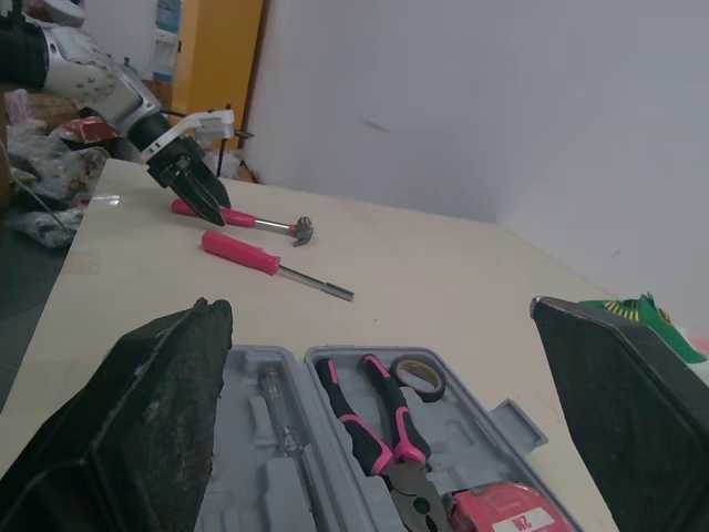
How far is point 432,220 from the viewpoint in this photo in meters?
0.85

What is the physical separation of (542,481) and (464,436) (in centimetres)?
5.4

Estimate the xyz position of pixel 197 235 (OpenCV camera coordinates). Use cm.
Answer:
(-17.4, -3.2, 47.9)

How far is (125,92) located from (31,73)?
82 mm

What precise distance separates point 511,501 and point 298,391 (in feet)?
0.45

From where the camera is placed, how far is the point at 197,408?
7.5cm

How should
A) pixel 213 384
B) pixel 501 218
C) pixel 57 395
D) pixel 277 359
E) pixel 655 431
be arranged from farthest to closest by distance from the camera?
pixel 501 218
pixel 277 359
pixel 57 395
pixel 213 384
pixel 655 431

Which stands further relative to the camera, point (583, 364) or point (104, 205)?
point (104, 205)

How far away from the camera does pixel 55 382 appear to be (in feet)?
0.83

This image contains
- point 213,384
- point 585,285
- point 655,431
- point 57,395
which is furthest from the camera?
point 585,285

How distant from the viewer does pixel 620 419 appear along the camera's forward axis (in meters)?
0.07

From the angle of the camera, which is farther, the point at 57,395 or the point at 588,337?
the point at 57,395

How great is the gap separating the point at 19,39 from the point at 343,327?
374 mm

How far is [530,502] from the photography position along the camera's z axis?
0.786 feet

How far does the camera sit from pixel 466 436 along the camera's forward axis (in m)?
0.29

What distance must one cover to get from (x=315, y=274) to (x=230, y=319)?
385mm

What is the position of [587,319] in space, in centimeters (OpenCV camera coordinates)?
(4.1, 1.0, 7.7)

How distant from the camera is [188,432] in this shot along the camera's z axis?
70 millimetres

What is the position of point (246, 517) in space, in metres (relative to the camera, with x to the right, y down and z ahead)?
(-0.051, 0.118, 0.201)

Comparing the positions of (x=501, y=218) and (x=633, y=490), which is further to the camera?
(x=501, y=218)

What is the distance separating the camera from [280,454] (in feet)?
0.78

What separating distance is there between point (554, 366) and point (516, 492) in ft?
0.64

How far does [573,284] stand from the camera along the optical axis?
2.409ft
